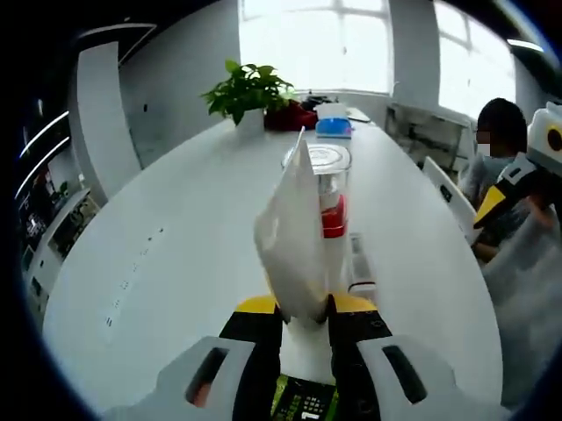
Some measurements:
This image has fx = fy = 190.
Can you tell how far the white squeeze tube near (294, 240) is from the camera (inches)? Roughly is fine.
It's 3in away.
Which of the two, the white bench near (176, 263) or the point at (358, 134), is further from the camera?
The point at (358, 134), it's more distant.
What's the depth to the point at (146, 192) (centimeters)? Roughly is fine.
Estimated at 47cm.
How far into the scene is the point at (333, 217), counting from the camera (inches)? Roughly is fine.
4in or so.
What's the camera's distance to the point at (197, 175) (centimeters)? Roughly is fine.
Roughly 50cm.
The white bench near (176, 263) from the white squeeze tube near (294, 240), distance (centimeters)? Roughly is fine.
Looks like 28cm.
